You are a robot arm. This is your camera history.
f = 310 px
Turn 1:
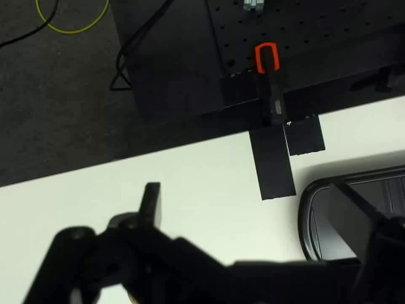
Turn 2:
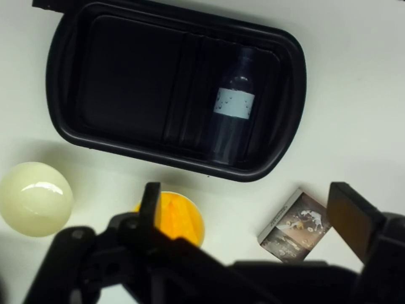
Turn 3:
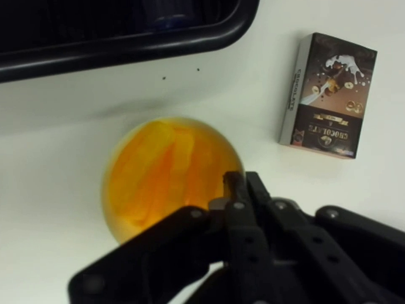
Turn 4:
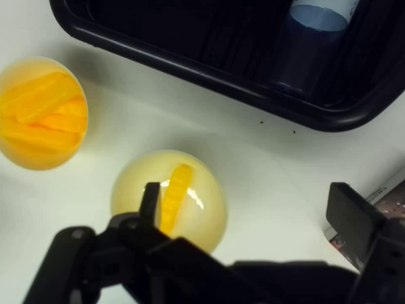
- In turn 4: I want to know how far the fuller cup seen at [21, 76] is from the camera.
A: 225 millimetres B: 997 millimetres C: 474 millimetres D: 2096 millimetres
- A
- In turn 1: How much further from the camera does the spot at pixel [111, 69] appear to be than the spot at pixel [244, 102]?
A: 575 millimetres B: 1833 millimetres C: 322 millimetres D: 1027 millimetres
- D
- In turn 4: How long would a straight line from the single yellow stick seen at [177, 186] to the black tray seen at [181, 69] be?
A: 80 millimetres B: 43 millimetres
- A
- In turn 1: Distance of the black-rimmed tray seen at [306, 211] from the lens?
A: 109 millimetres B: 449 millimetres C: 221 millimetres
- B
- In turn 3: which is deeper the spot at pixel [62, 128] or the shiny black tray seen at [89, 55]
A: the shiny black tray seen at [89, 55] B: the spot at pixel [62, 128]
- B
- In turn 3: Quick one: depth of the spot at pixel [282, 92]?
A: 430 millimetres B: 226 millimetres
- B
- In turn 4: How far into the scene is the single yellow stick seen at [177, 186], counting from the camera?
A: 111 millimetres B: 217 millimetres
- B
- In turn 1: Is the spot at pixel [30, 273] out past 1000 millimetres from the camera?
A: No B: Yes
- A
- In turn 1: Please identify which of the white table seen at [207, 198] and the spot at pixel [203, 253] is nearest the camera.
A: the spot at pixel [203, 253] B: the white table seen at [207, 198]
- A
